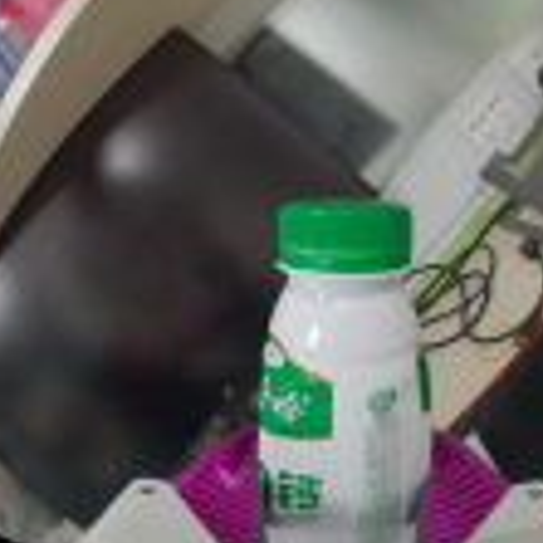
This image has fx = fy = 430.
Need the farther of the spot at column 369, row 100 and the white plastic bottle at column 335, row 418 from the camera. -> The spot at column 369, row 100
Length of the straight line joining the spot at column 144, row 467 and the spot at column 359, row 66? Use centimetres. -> 56.7 centimetres
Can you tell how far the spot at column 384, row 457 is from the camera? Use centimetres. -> 10.0 centimetres
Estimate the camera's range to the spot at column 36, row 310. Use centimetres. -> 43.6 centimetres
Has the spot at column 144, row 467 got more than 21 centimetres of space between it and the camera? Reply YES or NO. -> YES
